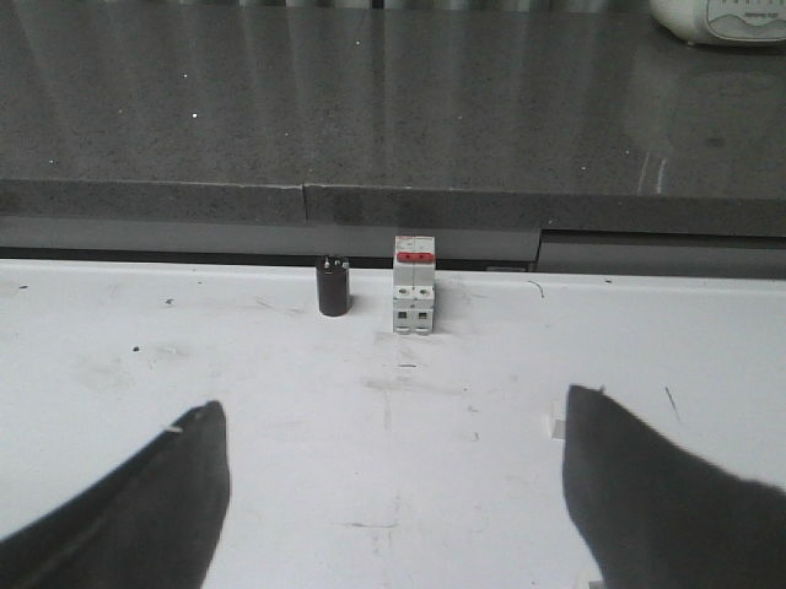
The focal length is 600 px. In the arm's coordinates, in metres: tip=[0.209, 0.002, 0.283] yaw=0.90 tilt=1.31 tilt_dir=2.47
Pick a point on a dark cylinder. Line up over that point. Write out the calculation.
Dark cylinder: pixel (332, 266)
Spot straight below the gripper: below the image
Error right in the image ≈ -0.058 m
Error up in the image ≈ 0.364 m
Image right, in the arm's axes = (cos(yaw), sin(yaw)) = (cos(0.90), sin(0.90)) = (0.622, 0.783)
Image up, in the arm's axes = (-sin(yaw), cos(yaw)) = (-0.783, 0.622)
Move = error right × image right + error up × image up = -0.058 × (0.622, 0.783) + 0.364 × (-0.783, 0.622) = (-0.321, 0.181) m
Target = tip + move = (0.209, 0.002) + (-0.321, 0.181) = (-0.112, 0.183) m
Distance to move = √((-0.321)² + 0.181²) = 0.369 m
Lined up before moving (within 0.02 m)? 0.369 ≥ 0.02, so no
